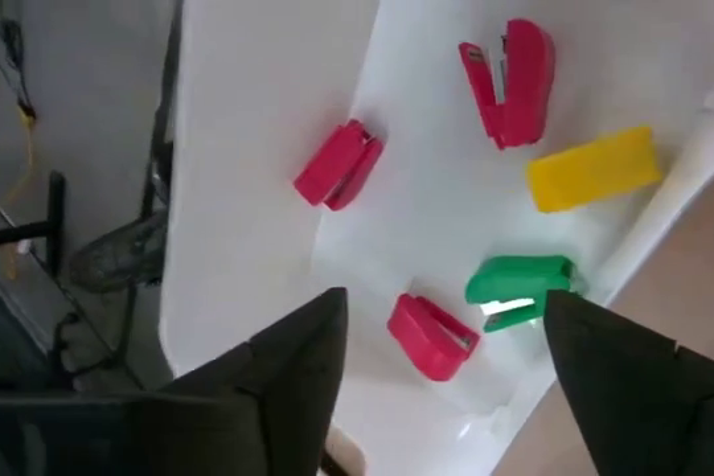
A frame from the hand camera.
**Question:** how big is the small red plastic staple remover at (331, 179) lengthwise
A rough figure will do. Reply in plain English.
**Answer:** In the real world, the longest dimension of the small red plastic staple remover at (331, 179) is about 40mm.

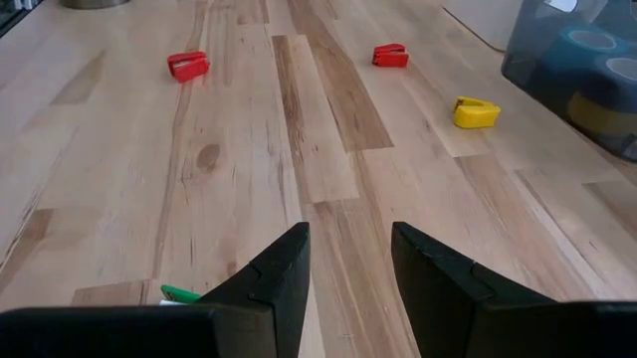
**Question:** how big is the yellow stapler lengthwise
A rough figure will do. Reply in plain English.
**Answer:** In the real world, the longest dimension of the yellow stapler is about 41mm.

